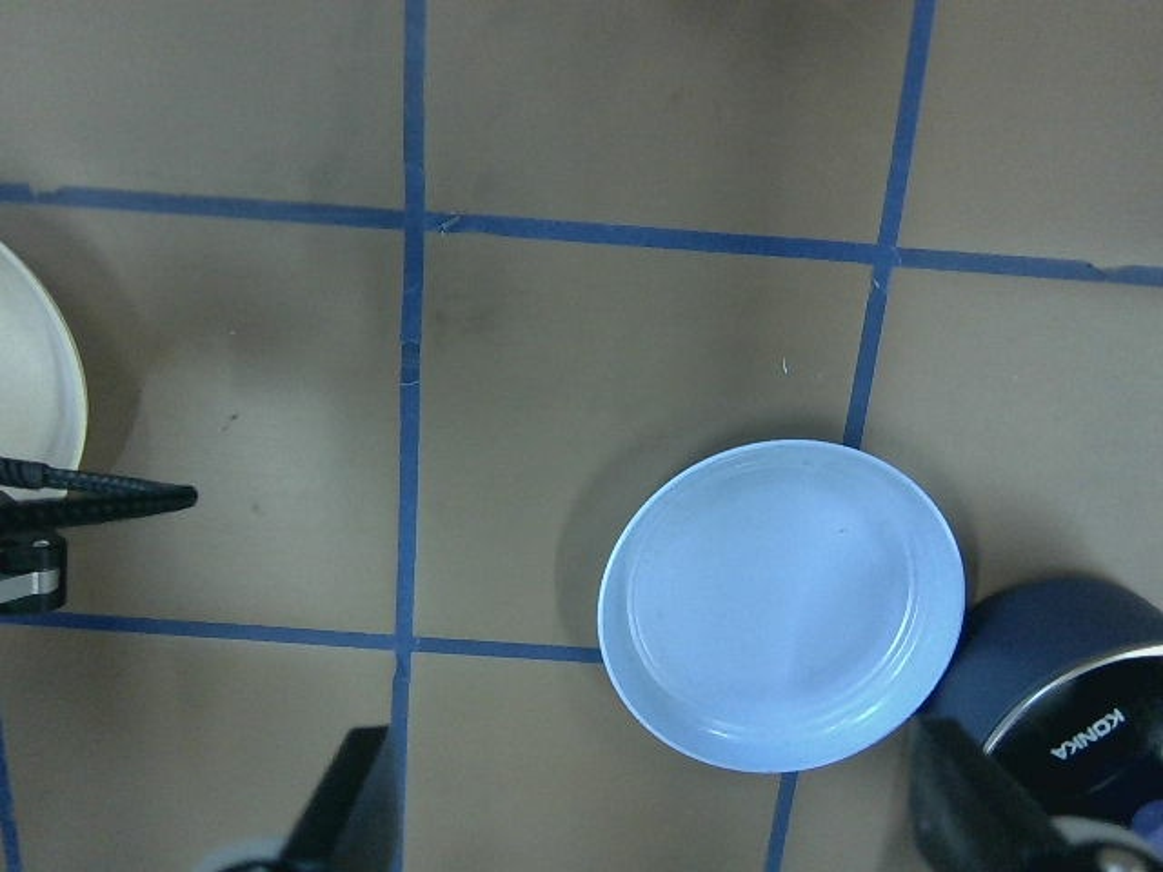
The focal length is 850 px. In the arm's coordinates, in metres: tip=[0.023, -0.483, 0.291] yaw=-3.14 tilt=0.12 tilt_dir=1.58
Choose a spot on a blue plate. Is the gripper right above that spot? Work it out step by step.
Blue plate: at (782, 604)
Where the gripper would land: (607, 414)
Offset right in the image ≈ 0.097 m
Offset up in the image ≈ -0.112 m
Image right, in the arm's axes = (cos(yaw), sin(yaw)) = (cos(-3.14), sin(-3.14)) = (-1.000, -0.002)
Image up, in the arm's axes = (-sin(yaw), cos(yaw)) = (0.002, -1.000)
Move = offset right × image right + offset up × image up = 0.097 × (-1.000, -0.002) + (-0.112) × (0.002, -1.000) = (-0.097, 0.112) m
Target = tip + move = (0.023, -0.483) + (-0.097, 0.112) = (-0.074, -0.371) m
Length of the move = √((-0.097)² + 0.112²) = 0.148 m
Lined up (within 0.02 m)? 0.148 ≥ 0.02, so no
